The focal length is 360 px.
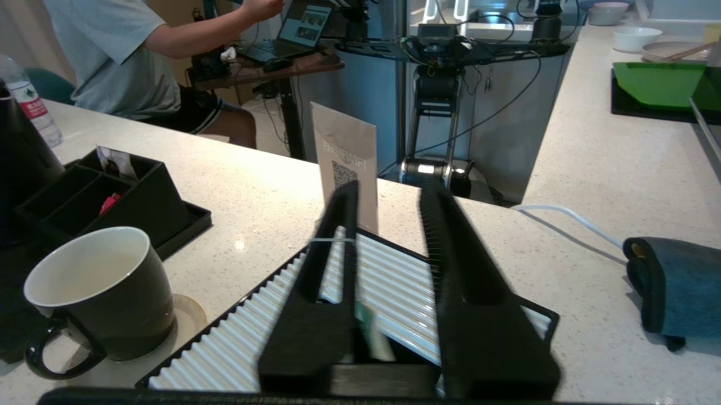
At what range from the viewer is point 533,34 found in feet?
3.665

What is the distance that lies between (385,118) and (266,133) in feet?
3.957

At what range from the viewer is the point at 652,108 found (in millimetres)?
654

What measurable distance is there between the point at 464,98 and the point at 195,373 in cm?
141.9

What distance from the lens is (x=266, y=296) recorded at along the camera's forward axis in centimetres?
18.3

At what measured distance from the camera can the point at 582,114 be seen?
66.8cm

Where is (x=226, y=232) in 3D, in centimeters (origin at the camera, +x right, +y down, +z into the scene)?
(-17.4, 3.8, 46.7)

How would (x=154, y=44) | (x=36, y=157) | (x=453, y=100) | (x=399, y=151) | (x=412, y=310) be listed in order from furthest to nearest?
(x=399, y=151) > (x=453, y=100) > (x=154, y=44) > (x=36, y=157) > (x=412, y=310)

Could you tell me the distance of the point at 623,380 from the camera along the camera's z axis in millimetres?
280

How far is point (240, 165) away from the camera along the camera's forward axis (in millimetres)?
605

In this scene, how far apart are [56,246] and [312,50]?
113.3 centimetres

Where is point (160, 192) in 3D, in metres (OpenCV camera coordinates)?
(-0.229, -0.012, 0.411)

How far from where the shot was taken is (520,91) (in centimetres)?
129.0

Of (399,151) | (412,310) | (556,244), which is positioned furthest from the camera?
(399,151)

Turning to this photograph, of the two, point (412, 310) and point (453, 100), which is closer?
point (412, 310)

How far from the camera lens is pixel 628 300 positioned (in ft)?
1.111

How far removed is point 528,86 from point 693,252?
42.79 inches

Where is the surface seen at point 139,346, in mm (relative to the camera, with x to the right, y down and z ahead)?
(-192, 125, 311)

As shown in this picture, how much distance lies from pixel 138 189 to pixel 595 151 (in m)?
0.634

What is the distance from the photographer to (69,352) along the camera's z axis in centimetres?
33.6

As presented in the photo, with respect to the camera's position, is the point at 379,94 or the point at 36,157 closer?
the point at 36,157

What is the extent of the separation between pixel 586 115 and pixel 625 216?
1.017 ft

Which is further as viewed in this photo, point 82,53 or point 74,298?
point 82,53
